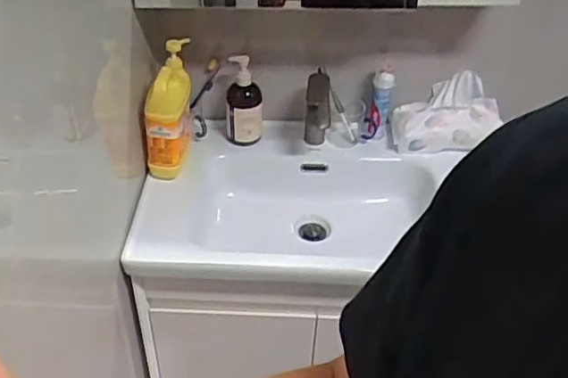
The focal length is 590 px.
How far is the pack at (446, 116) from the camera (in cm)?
121.6
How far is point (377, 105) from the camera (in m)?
1.196
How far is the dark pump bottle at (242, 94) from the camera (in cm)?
121.3
